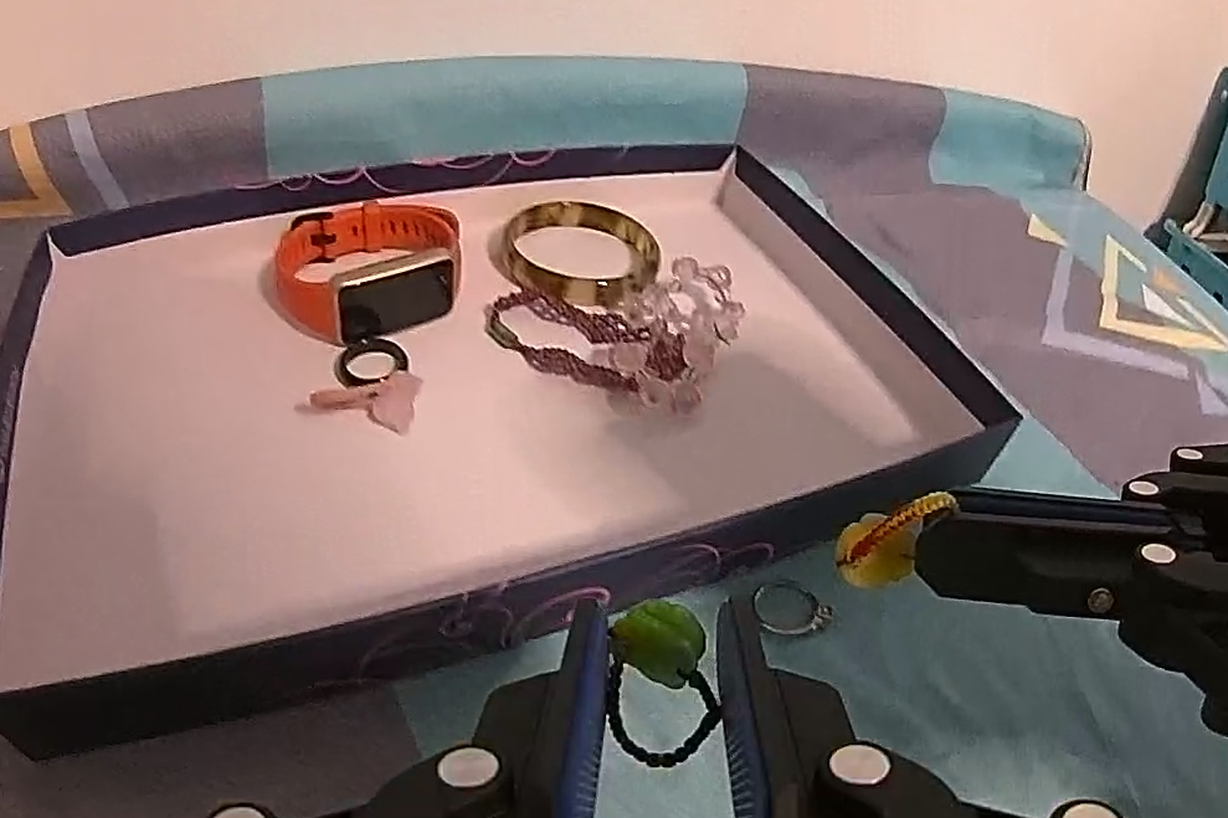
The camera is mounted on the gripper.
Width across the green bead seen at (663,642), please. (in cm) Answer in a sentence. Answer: The breadth of the green bead seen at (663,642) is about 1.5 cm.
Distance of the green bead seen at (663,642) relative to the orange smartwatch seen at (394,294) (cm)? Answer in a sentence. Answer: Between the orange smartwatch seen at (394,294) and the green bead seen at (663,642), the distance is 15.8 cm.
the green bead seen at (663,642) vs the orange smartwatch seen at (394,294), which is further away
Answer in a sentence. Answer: Comparing the orange smartwatch seen at (394,294) and the green bead seen at (663,642), the more distant object is the orange smartwatch.
